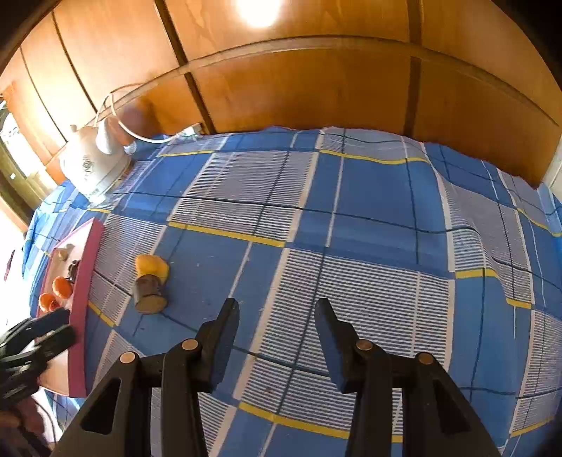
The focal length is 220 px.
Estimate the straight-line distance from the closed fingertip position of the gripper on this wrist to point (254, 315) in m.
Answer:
0.065

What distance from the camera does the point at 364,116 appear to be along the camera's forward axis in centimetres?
29.0

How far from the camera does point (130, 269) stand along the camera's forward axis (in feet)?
0.787

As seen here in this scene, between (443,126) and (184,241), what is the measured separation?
0.436 meters

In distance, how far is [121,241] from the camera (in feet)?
0.891

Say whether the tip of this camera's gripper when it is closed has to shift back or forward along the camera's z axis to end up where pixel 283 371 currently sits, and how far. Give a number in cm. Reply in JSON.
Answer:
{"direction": "forward", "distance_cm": 2.4}

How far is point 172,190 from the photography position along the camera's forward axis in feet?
1.005

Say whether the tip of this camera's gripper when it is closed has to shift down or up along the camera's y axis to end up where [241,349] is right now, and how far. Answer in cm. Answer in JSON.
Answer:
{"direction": "down", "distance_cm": 5.4}

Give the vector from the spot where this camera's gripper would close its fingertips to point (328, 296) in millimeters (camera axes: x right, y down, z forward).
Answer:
(44, 8, 52)

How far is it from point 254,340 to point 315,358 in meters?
0.054

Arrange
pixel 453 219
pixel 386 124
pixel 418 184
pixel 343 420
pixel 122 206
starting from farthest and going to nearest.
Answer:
pixel 122 206 > pixel 386 124 > pixel 418 184 > pixel 453 219 > pixel 343 420

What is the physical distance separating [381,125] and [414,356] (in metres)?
0.339

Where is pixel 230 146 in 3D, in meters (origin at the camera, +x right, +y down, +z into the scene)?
(-0.079, -0.171, 0.338)

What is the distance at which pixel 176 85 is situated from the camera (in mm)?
311

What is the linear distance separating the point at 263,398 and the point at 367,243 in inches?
6.66

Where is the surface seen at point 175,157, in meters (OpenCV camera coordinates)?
(-0.198, -0.172, 0.364)

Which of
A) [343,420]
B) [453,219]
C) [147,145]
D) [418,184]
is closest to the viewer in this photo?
[343,420]

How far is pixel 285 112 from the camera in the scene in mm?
330

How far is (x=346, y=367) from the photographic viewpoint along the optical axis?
0.225ft

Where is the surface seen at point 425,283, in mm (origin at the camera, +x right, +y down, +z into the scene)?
(139, 35, 165)

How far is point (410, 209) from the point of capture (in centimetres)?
20.7

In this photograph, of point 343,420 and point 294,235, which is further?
point 294,235

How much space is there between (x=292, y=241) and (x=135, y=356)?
0.581 ft

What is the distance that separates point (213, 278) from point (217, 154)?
228mm

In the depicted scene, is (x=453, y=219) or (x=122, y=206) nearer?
(x=453, y=219)

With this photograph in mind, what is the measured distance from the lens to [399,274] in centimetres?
17.6

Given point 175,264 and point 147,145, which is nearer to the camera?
point 175,264
